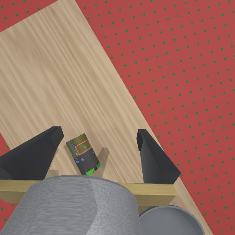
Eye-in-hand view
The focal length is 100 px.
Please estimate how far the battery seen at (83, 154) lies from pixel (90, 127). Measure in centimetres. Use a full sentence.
The estimated distance from pixel (90, 127) to the battery seen at (83, 154) is 5.1 centimetres.
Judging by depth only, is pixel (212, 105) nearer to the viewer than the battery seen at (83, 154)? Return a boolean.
False
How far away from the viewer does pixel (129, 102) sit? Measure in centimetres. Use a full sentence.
From the viewpoint of this photo, pixel (129, 102) is 19.2 centimetres away.
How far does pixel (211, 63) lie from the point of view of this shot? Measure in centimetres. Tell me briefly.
From the lens, pixel (211, 63) is about 19.8 centimetres away.
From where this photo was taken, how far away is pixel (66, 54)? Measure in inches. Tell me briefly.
The camera sees pixel (66, 54) at a depth of 7.5 inches.
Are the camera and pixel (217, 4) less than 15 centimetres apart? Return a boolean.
False
